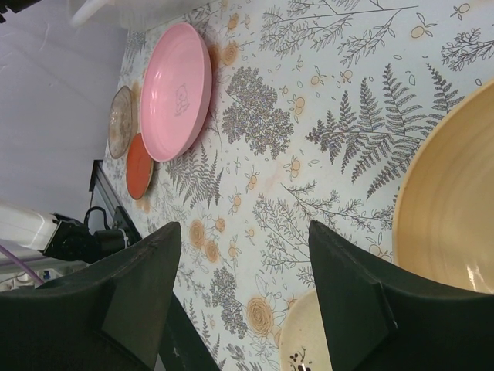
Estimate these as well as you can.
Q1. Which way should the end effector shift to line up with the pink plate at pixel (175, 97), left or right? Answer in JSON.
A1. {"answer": "left"}

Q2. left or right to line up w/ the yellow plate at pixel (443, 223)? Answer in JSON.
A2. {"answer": "right"}

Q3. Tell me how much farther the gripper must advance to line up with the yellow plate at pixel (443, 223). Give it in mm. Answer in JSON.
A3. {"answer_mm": 23}

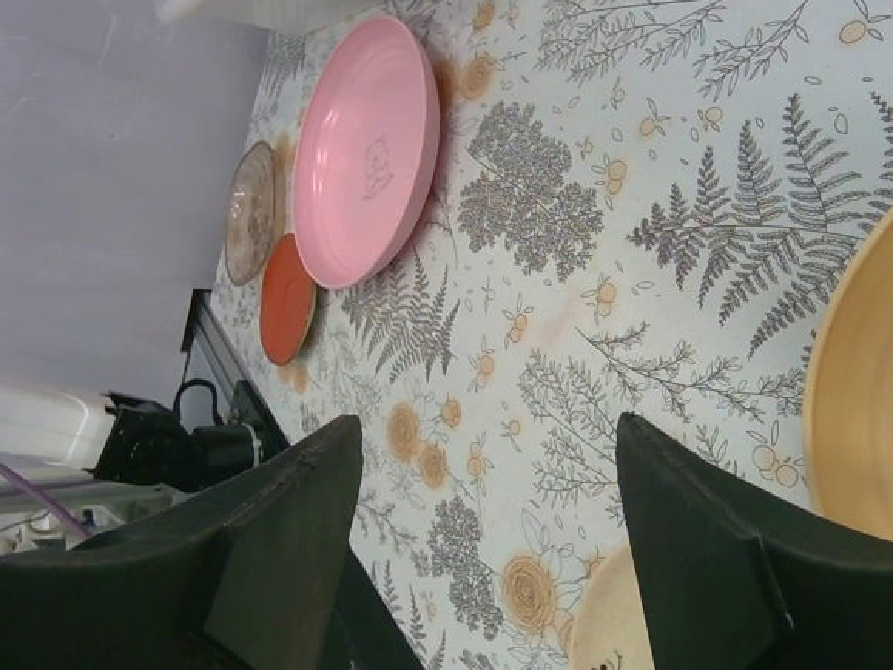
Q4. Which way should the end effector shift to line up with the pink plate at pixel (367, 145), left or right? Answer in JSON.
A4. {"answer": "left"}

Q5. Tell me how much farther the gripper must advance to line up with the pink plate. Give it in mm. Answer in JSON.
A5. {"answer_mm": 343}

